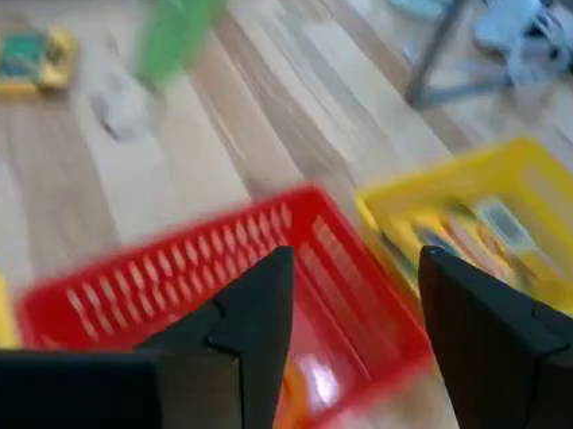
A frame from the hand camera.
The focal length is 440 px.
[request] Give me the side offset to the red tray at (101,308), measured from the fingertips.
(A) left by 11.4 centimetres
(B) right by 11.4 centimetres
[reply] A
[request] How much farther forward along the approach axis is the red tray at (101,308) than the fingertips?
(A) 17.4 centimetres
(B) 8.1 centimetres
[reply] B
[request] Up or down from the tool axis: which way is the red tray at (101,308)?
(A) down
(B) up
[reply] A
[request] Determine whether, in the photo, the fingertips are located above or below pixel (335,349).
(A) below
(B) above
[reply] B
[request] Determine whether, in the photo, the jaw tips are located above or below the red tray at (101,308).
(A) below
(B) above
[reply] B
